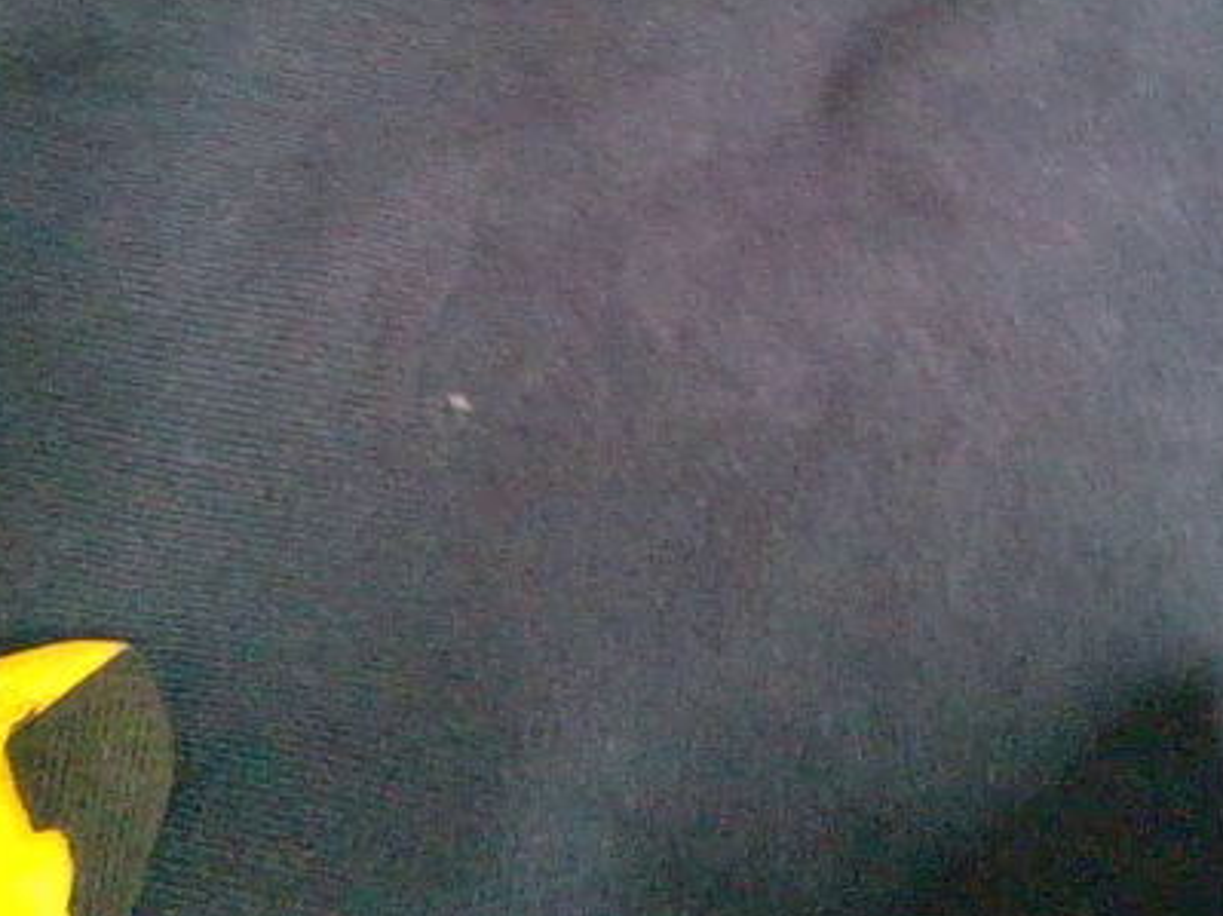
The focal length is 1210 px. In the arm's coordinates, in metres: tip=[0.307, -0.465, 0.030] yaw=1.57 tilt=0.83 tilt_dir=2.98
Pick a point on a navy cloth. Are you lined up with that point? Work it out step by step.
Navy cloth: pixel (724, 332)
Where the gripper would land, going straight down: (696, 720)
Gap right in the image ≈ 0.003 m
Gap up in the image ≈ 0.034 m
Image right, in the arm's axes = (cos(yaw), sin(yaw)) = (cos(1.57), sin(1.57)) = (0.001, 1.000)
Image up, in the arm's axes = (-sin(yaw), cos(yaw)) = (-1.000, 0.001)
Move = gap right · image right + gap up · image up = 0.003 · (0.001, 1.000) + 0.034 · (-1.000, 0.001) = (-0.034, 0.003) m
Target = tip + move = (0.307, -0.465) + (-0.034, 0.003) = (0.273, -0.462) m
Length of the move = √((-0.034)² + 0.003²) = 0.034 m
Lined up (within 0.02 m)? 0.034 ≥ 0.02, so no
